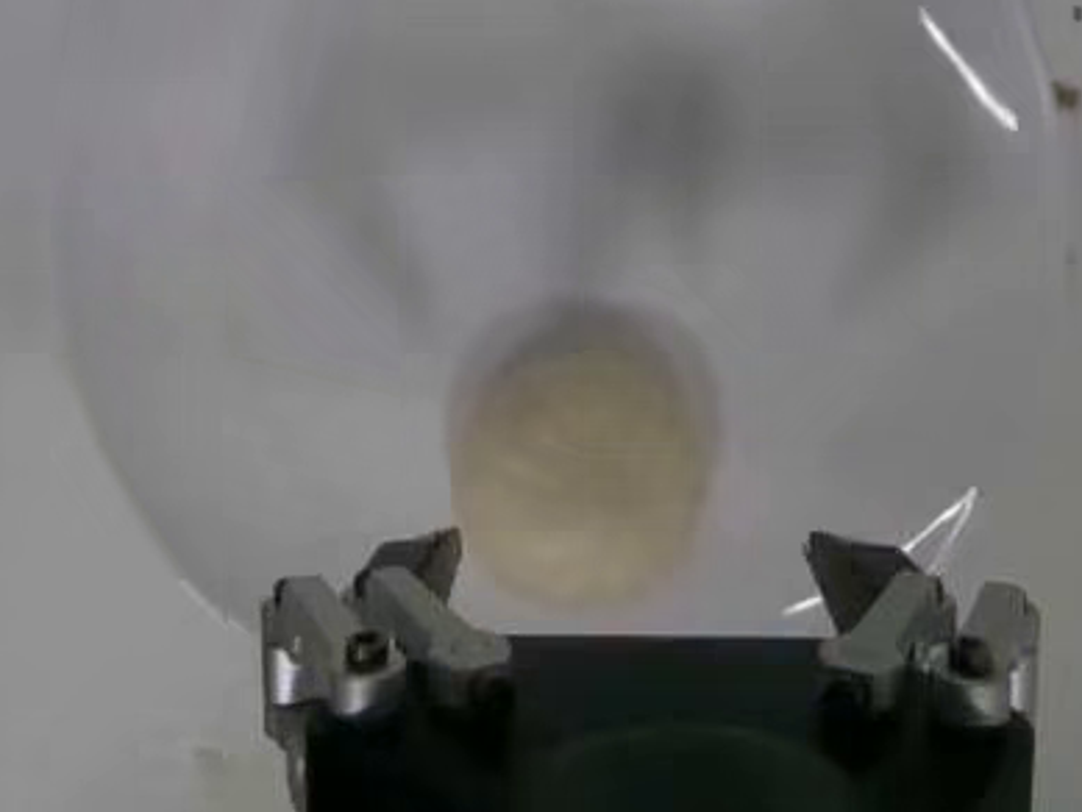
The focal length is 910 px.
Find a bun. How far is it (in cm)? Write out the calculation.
Pixel: (585, 449)
Edges: (505, 358), (661, 582)
Span in the image = √((661 - 505)² + (582 - 358)²) = 273 px
Actual span ≈ 9.1 cm
Distance from the camera = focal length · actual span / span in the image = 910 · 9.1 / 273 = 30.3 cm
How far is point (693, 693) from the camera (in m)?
0.151
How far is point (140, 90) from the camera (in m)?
0.256
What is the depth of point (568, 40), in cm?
28.2
